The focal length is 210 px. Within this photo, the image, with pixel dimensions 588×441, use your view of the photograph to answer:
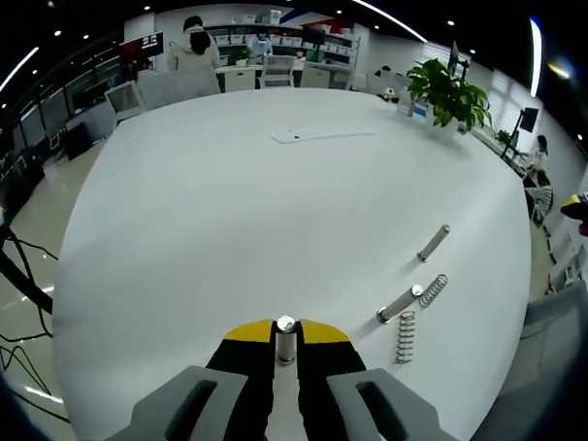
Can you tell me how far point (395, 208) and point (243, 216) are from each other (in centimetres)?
22.1

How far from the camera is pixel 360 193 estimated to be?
300mm

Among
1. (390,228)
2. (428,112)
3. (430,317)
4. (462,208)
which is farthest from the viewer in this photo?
(428,112)

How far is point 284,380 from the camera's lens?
127 millimetres

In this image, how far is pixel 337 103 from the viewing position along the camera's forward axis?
72.9cm

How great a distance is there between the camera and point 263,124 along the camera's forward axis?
46.6 centimetres

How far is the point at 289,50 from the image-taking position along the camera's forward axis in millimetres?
4027

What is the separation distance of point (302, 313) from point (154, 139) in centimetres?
51.9

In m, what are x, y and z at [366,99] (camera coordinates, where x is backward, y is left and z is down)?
(-0.933, -0.396, -0.662)

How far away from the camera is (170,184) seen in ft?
0.920

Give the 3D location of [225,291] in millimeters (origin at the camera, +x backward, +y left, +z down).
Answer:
(-177, 64, 67)

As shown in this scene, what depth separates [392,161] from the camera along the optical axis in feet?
1.303

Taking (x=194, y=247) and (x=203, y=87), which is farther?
(x=203, y=87)

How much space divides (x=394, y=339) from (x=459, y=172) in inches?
21.88

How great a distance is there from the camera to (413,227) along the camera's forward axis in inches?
10.27

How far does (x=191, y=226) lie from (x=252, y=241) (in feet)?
0.262

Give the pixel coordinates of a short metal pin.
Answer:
[286, 341]
